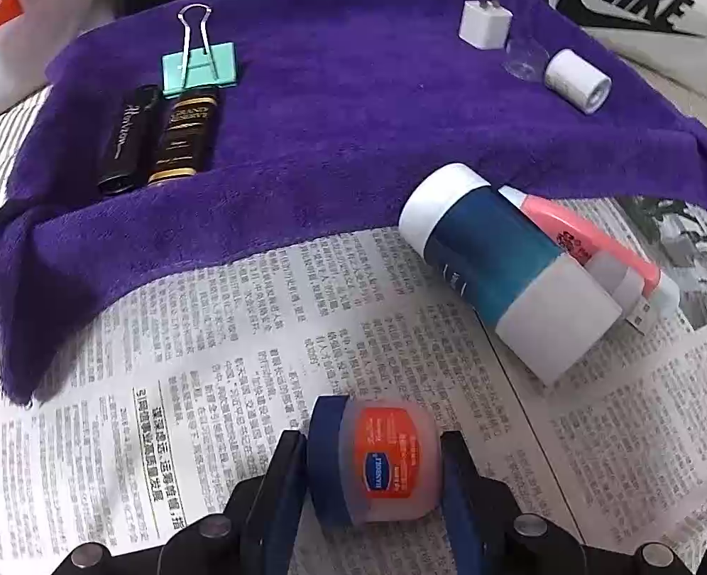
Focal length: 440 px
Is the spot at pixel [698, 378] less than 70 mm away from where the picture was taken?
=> No
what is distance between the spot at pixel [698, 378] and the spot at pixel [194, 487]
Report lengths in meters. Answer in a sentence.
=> As the crow flies, the spot at pixel [698, 378] to the spot at pixel [194, 487] is 0.192 m.
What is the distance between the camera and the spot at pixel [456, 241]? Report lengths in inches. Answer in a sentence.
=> From where the picture was taken, the spot at pixel [456, 241] is about 5.3 in away.
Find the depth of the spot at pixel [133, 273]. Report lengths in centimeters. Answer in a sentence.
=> Looking through the camera, the spot at pixel [133, 273] is about 14.7 cm away.
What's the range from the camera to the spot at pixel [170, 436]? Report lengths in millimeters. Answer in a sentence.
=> The range from the camera to the spot at pixel [170, 436] is 124 mm.
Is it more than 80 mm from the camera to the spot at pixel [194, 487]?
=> Yes
